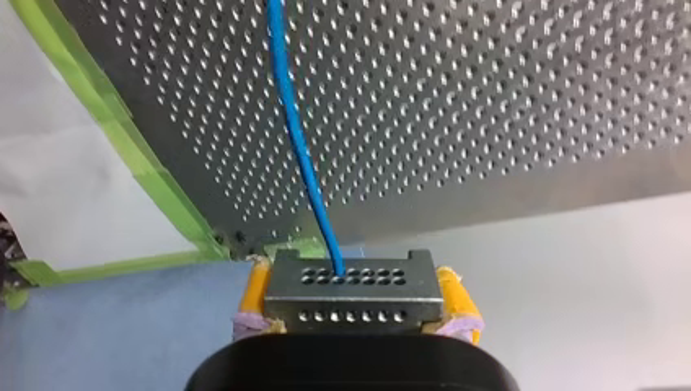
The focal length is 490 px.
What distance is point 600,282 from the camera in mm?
649

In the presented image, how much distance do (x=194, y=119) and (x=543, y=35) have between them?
30.7 centimetres

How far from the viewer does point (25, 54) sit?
0.438 meters

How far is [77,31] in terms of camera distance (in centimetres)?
41.1

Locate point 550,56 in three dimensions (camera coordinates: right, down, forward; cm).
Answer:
(15.5, -11.7, 37.6)

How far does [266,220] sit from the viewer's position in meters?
0.548

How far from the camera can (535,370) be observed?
816mm

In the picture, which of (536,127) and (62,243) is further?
(62,243)

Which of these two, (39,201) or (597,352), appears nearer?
(39,201)

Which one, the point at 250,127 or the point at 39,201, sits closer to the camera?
the point at 250,127

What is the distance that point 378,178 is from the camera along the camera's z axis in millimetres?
484

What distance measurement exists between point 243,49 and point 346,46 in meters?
0.086

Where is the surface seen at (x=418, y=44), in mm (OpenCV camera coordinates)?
(55, -128, 382)

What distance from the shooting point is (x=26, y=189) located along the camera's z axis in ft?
1.935

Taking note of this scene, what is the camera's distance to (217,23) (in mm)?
391

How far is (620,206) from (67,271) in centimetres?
71.2

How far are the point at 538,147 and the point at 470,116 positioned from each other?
0.228 feet
